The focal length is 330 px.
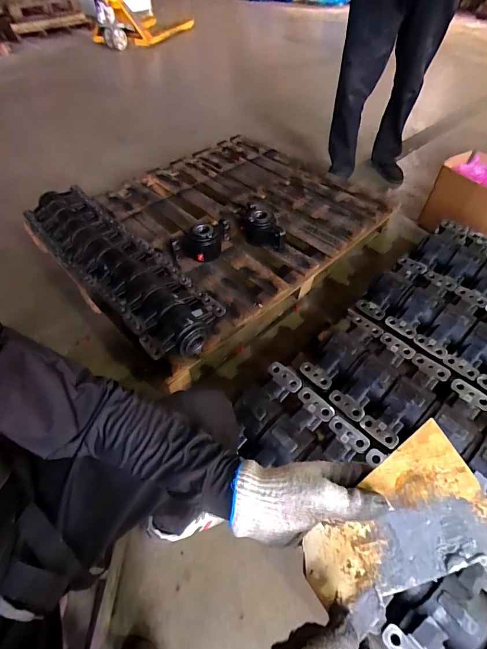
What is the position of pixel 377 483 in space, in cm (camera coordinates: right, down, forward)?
(13.4, 15.8, 32.7)

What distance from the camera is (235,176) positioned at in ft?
5.222

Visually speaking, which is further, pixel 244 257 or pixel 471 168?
pixel 471 168

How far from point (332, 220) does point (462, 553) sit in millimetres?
1275

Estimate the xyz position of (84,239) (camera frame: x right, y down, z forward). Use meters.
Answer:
(-0.542, -0.288, 1.119)

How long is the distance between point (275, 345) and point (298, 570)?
59.3cm

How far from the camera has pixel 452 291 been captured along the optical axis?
92.7cm

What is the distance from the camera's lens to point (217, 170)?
164.0 cm

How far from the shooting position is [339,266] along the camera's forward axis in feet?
4.515

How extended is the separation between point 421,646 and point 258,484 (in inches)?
17.96

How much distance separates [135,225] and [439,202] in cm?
121.9

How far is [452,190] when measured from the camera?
125.2 cm

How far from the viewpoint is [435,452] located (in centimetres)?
32.3

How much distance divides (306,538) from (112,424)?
0.774 ft

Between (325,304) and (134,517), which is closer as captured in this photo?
(134,517)

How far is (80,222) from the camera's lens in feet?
3.909

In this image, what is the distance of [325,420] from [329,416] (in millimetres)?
13

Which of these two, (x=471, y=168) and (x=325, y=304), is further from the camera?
(x=471, y=168)

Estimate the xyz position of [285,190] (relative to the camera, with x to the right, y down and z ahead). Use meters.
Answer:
(0.196, -0.625, 1.535)

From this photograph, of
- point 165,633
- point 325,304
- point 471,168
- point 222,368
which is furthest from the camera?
point 471,168

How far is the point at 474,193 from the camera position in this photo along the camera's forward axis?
119.1 centimetres

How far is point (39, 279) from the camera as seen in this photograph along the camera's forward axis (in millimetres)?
1372

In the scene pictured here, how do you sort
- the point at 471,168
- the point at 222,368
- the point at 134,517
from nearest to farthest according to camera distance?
1. the point at 134,517
2. the point at 222,368
3. the point at 471,168
